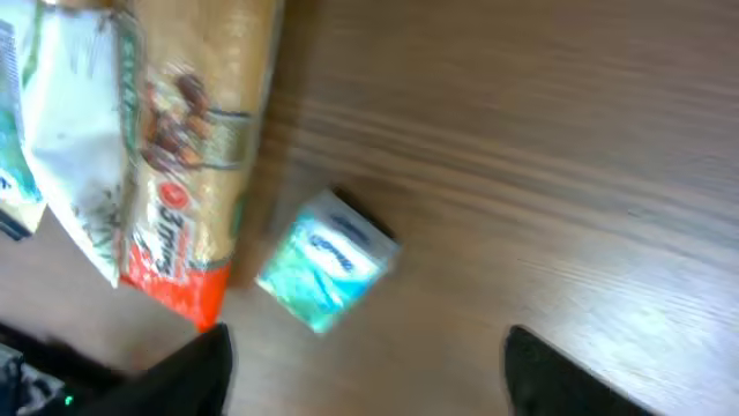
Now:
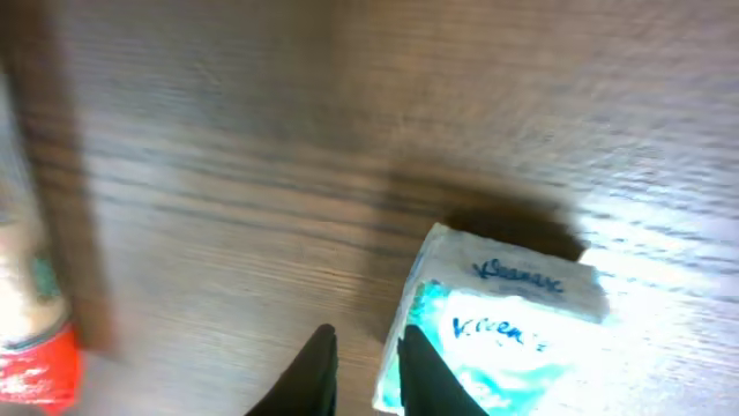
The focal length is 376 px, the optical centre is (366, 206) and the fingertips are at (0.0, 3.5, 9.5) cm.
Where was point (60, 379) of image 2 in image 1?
[207, 308]
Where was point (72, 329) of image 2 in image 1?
[230, 267]
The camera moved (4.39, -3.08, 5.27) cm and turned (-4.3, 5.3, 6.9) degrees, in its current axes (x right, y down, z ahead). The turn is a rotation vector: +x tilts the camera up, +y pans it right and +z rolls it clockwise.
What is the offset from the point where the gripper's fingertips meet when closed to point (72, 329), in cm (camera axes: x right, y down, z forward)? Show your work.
Match in image 1: (230, 267)
Lens distortion: small
Corrected for the turn = (230, 267) rotated by (4.3, -5.3, -6.9) degrees = (198, 259)
Parallax in x = 198 - 72 = 126 px
Pixels from centre = 198 - 366 = -168 px
Depth = (focal length * move right - pixels from centre * move ahead) / parallax = (376 * 4.39 - (-168) * 5.27) / 126 = (1650.64 - (-885.36)) / 126 = 2536 / 126 = 20.1 cm
Right of the camera ~ -15.9 cm
Down from the camera ~ 6.7 cm
Offset = (right, down, depth) - fingertips = (-15.9, 6.7, 20.1) - (0.0, 3.5, 9.5) = (-15.9, 3.2, 10.6) cm
If I closed now, would that point be between the fingertips? no
